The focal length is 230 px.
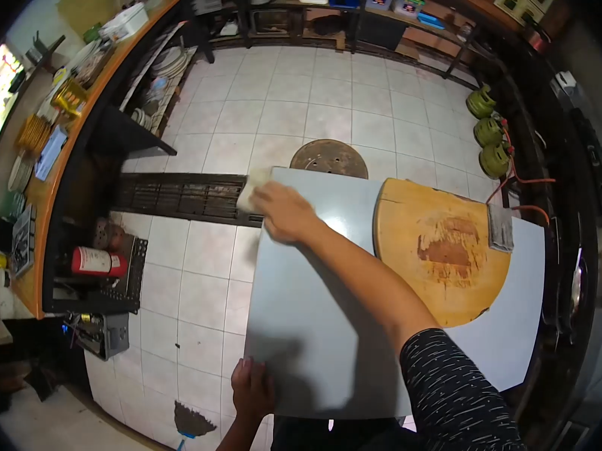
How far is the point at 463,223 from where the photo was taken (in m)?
0.457

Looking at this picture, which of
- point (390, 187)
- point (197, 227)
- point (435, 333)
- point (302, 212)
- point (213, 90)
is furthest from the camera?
point (213, 90)

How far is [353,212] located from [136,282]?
1.408 meters

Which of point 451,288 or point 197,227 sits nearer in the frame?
point 451,288

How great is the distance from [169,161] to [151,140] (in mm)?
206

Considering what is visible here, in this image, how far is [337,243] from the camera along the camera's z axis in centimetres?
39.5

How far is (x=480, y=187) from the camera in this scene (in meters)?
1.227

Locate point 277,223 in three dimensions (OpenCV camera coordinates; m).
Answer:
(-0.044, -0.003, 0.438)

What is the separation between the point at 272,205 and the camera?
17.46 inches

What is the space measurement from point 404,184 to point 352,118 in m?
1.025

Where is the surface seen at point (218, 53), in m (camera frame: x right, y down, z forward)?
(-0.668, -1.426, 1.427)

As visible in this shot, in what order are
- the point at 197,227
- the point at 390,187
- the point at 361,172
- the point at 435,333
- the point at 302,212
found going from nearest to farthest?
the point at 435,333
the point at 302,212
the point at 390,187
the point at 361,172
the point at 197,227

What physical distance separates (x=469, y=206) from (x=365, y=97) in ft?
3.915

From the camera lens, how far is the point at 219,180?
4.569ft

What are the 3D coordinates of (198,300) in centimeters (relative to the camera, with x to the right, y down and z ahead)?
(-55.5, 40.4, 111.5)

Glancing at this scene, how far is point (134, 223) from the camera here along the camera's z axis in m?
1.207

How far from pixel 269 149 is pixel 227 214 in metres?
0.450

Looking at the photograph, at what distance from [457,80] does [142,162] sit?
8.450ft

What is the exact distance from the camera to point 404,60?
1.394 m

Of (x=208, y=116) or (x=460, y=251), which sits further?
(x=208, y=116)

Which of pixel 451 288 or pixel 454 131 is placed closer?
pixel 451 288

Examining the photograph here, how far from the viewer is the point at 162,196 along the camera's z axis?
1.300 meters

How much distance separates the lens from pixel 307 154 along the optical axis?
801mm
